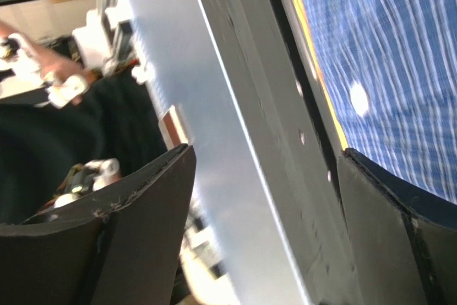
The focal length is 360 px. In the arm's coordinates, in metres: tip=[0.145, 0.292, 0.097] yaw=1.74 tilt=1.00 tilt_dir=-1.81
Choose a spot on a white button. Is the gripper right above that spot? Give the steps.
White button: pixel (357, 94)
Where the gripper would land: (356, 114)
Error right in the image ≈ -0.002 m
Error up in the image ≈ 0.011 m
Image right, in the arm's axes = (cos(yaw), sin(yaw)) = (cos(1.74), sin(1.74)) = (-0.168, 0.986)
Image up, in the arm's axes = (-sin(yaw), cos(yaw)) = (-0.986, -0.168)
Move = error right × image right + error up × image up = -0.002 × (-0.168, 0.986) + 0.011 × (-0.986, -0.168) = (-0.011, -0.004) m
Target = tip + move = (0.145, 0.292) + (-0.011, -0.004) = (0.134, 0.288) m
Distance to move = √((-0.011)² + (-0.004)²) = 0.012 m
Lined up (within 0.02 m)? 0.012 < 0.02, so yes
